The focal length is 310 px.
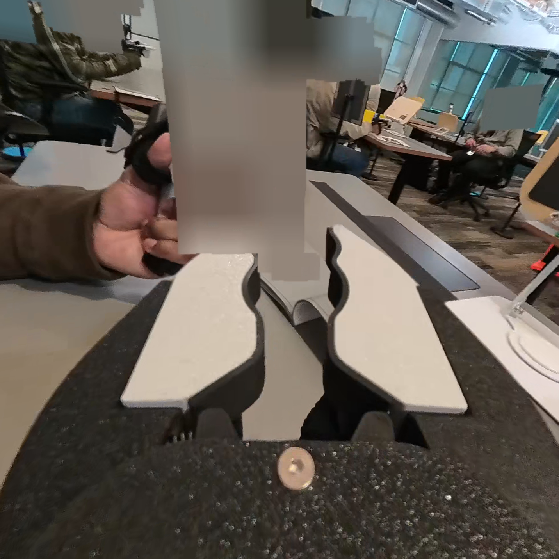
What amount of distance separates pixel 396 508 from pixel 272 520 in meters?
0.02

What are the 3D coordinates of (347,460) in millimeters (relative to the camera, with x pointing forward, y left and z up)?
(54, -11, -29)

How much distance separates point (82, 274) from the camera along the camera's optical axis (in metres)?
0.31

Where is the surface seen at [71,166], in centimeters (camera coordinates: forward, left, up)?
(54.9, 36.0, 19.9)

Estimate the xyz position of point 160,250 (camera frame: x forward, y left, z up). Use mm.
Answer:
(270, 99, 27)

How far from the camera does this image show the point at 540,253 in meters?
3.16

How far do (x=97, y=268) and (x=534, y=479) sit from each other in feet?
1.08

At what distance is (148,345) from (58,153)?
67.3 cm

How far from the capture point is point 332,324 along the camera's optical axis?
0.274 feet

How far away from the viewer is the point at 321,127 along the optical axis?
2125mm

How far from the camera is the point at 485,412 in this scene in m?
0.06

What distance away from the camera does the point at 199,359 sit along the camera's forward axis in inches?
2.93

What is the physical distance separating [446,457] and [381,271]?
0.177 feet

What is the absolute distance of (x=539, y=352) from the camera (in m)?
0.40

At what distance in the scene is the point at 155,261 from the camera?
0.29 meters

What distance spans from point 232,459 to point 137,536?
0.01 meters

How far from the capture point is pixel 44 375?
10.30 inches

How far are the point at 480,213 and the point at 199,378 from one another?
186.94 inches
